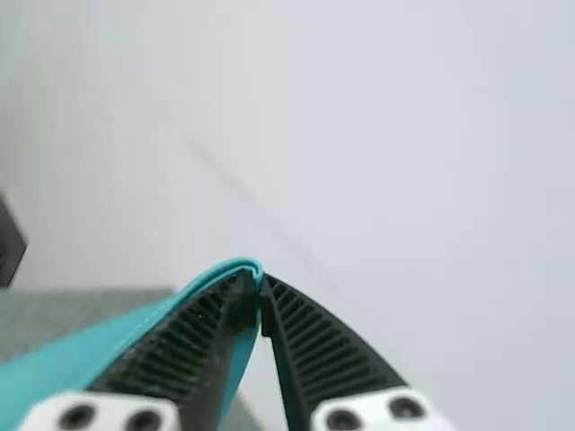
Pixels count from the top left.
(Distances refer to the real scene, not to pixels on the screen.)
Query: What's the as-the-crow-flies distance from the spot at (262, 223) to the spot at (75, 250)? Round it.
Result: 17 inches
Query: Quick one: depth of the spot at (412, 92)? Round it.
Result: 15 inches
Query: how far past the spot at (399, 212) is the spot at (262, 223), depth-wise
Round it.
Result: 4 inches
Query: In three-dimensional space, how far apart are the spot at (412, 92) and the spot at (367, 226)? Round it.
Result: 5 inches
